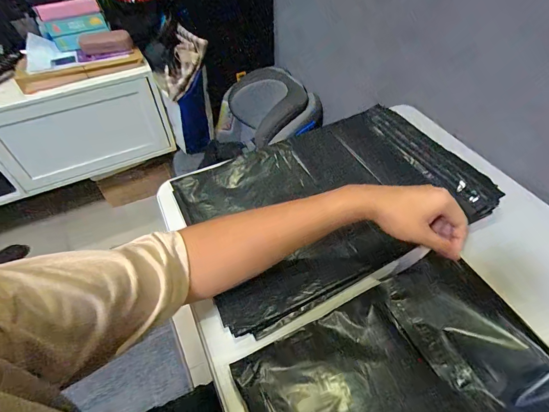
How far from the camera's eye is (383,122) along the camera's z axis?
0.643 meters

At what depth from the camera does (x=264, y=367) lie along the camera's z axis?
14.38 inches

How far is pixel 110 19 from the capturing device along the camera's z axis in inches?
47.19

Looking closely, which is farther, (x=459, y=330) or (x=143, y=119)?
(x=143, y=119)

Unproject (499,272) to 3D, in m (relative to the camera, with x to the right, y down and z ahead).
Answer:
(0.343, 0.102, 0.486)

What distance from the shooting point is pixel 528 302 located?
1.500 ft

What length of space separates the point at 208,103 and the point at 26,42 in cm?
73.4

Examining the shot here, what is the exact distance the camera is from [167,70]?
116.7 centimetres

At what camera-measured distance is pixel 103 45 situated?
1.111 m

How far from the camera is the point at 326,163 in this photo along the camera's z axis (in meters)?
0.628

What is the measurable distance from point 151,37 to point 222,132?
44.8 centimetres

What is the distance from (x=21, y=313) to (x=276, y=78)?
1.204 m

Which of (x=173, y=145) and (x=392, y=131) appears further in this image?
(x=173, y=145)

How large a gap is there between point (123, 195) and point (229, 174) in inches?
45.68

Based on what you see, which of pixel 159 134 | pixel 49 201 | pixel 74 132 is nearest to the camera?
pixel 74 132

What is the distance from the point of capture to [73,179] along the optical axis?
1.260 metres

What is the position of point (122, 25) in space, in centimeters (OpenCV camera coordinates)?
(-57.2, -68.1, 120.2)

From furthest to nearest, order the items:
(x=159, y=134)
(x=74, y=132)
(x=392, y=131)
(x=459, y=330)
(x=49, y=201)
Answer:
1. (x=49, y=201)
2. (x=159, y=134)
3. (x=74, y=132)
4. (x=392, y=131)
5. (x=459, y=330)

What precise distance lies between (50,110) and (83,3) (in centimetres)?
39.5

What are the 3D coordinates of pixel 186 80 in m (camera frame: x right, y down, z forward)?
(-0.313, -0.448, 1.135)

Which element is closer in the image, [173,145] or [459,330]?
[459,330]

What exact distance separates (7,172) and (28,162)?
0.075 meters

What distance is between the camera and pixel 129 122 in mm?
1193
